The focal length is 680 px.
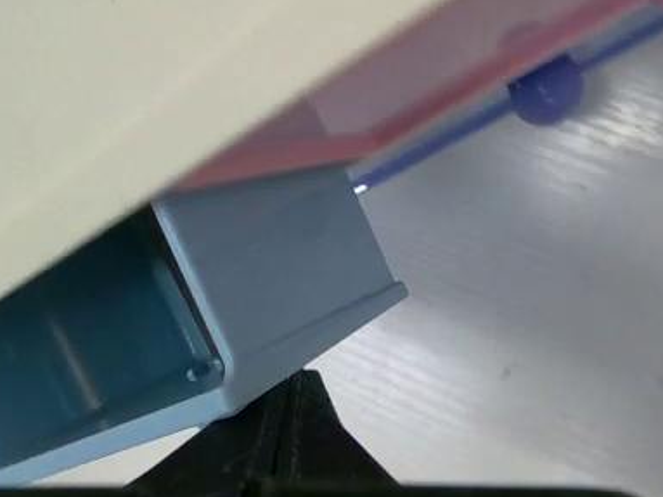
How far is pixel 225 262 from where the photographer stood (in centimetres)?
11.3

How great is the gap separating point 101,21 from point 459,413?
201mm

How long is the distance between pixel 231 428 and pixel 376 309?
2.33 inches

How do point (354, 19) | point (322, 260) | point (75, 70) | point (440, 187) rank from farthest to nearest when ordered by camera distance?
point (440, 187), point (322, 260), point (75, 70), point (354, 19)

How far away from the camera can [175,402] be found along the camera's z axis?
0.108 meters

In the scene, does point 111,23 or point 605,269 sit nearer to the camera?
point 111,23

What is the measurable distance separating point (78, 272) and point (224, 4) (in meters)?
0.093

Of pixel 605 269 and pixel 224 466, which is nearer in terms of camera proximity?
pixel 224 466

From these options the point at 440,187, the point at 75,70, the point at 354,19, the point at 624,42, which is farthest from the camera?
the point at 440,187

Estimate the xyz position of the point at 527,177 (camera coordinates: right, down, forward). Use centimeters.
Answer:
(6.6, -2.3, 23.2)

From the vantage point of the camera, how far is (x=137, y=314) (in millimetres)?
167

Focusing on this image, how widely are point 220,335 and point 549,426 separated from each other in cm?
17.4

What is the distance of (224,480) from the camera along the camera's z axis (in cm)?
8.0

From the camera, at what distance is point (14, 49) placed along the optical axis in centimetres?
11.0

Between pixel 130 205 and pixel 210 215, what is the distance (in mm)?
15

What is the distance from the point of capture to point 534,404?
243 mm

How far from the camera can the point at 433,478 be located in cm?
26.7

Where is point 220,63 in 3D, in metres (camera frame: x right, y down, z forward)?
(-0.015, -0.024, 0.092)

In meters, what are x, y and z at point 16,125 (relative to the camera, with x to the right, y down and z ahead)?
(-0.052, -0.020, 0.112)

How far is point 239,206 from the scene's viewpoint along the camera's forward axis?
0.121 metres

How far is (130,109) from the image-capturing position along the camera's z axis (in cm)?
10.1

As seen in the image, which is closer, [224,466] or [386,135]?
[224,466]
